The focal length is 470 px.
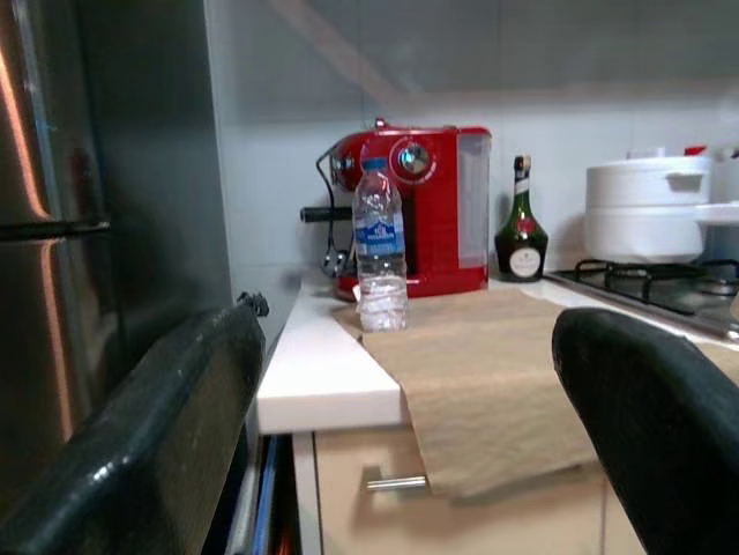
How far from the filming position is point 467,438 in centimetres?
40.8

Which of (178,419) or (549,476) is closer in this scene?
(178,419)

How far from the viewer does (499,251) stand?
901mm

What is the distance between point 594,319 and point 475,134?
2.262 feet

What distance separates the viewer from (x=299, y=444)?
0.425 m

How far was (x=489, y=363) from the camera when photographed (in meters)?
0.453

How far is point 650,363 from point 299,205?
0.902 meters

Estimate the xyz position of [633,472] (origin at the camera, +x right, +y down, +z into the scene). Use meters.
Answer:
(0.042, 0.031, 0.076)

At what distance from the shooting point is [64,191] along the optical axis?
0.365m

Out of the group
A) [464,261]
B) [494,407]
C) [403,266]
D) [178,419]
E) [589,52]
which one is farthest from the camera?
[589,52]

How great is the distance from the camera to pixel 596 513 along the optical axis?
0.465m

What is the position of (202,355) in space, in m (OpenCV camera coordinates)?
(-0.026, 0.012, 0.071)

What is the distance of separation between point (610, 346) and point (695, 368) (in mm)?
16

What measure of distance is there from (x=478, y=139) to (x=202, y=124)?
0.447 m

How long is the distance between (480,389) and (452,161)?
1.375 ft

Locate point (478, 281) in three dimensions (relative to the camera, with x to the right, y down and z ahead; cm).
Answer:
(17.3, 0.4, 77.9)

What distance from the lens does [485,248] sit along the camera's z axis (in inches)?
31.03

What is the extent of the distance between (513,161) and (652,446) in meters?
0.961

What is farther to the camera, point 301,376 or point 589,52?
point 589,52

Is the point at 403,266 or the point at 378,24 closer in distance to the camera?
the point at 403,266

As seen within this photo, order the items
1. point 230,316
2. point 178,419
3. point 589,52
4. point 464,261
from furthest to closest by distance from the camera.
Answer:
point 589,52 → point 464,261 → point 230,316 → point 178,419

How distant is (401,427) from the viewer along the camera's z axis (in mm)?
423

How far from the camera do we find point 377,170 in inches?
21.96
